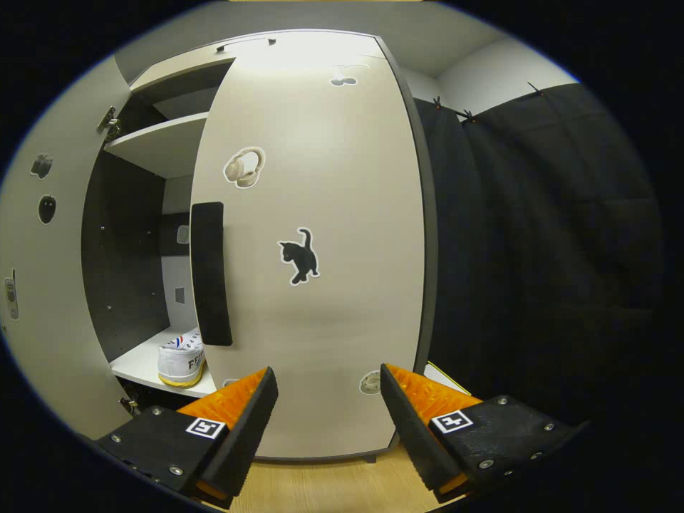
(1) Let me know how far beyond the spot at pixel (241, 203) the spot at pixel (463, 375) sits along the viewing direction. In centimeters, please. Just the number.
Solution: 64.9
(2) Report the depth value at the spot at pixel (201, 396). In centimeters, please. Just the number.
Solution: 20.8
(3) Need depth of the spot at pixel (258, 365) from the camera. In centimeters, please. Just the number.
Solution: 21.2
(4) what depth is the spot at pixel (318, 354) at
In centimeters, please. Just the number.
Solution: 22.5
(5) If I'm looking through this camera, how far away is the spot at pixel (370, 275) (centimeters)? Just the number.
Solution: 23.2
(6) I'd like the distance from the camera to the spot at pixel (317, 405). In centimeters, please. Just the number.
Solution: 22.7
(7) Can you estimate how far the spot at pixel (318, 354) is from the spot at pixel (463, 375) (centimeters)? Just the number.
Solution: 103.8
